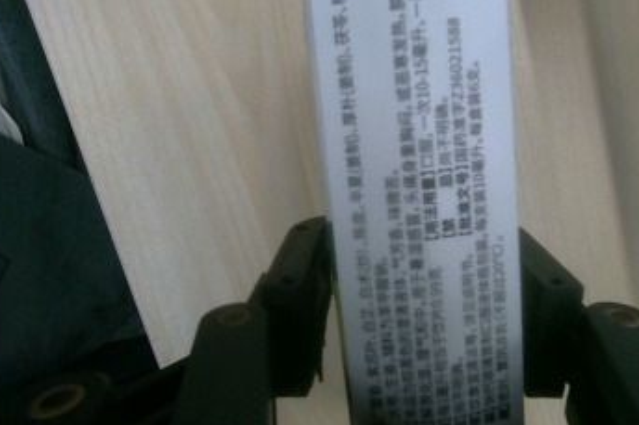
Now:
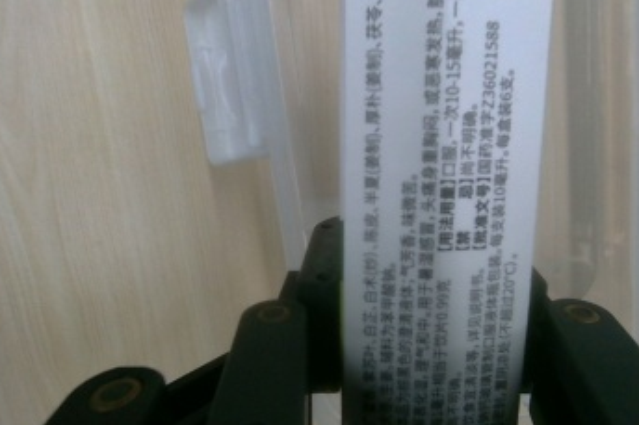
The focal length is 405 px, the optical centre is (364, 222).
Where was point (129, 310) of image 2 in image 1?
hidden
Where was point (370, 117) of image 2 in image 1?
moved
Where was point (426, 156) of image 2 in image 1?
moved
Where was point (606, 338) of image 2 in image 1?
on the gripper
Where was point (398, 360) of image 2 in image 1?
moved
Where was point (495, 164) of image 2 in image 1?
moved
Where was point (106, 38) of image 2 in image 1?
out of view
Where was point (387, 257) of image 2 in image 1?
moved
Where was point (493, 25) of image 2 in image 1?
moved
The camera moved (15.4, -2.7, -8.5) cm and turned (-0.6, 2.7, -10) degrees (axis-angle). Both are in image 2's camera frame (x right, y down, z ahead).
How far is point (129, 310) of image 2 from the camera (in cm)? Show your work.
In image 1: hidden, so can't triangulate
Depth ≈ 24.8 cm
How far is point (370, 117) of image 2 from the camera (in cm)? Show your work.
In image 1: it moved, so can't triangulate
Depth ≈ 6.0 cm
